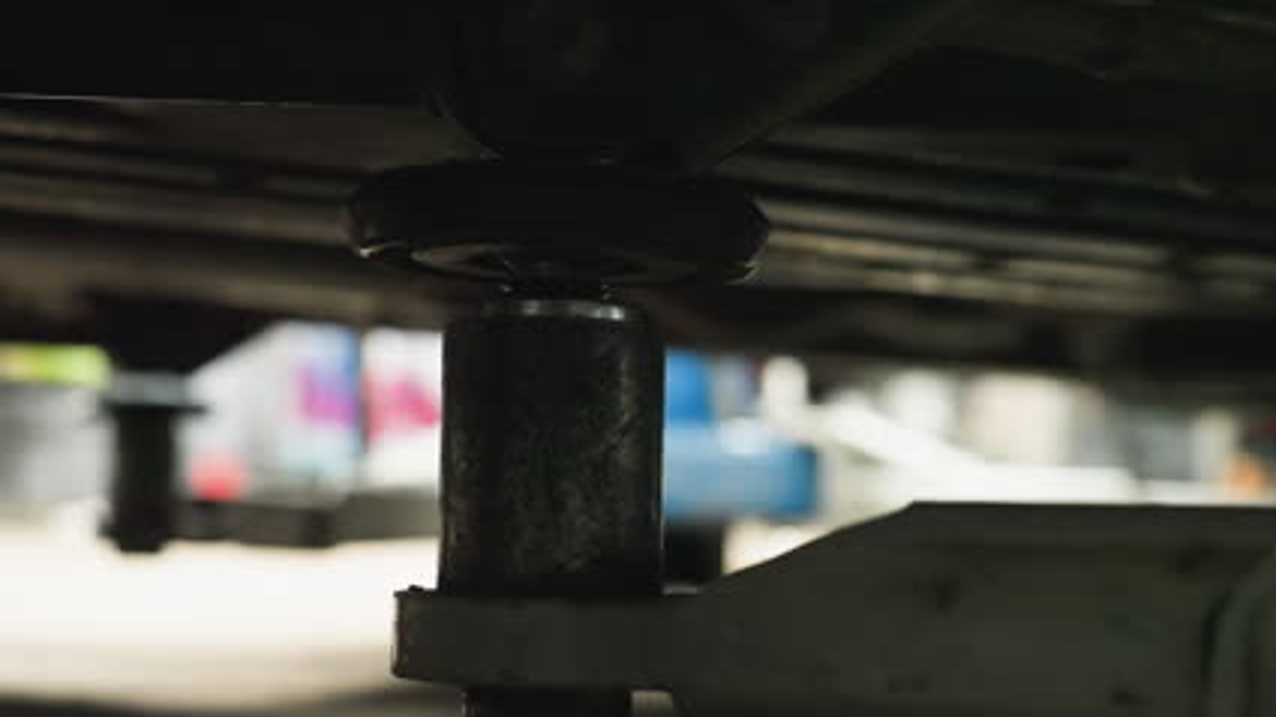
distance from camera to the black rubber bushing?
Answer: Roughly 0.828 m from the viewpoint.
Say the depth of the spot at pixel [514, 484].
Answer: The camera is 0.833 m from the spot at pixel [514, 484].
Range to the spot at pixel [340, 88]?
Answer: Around 0.901 m.
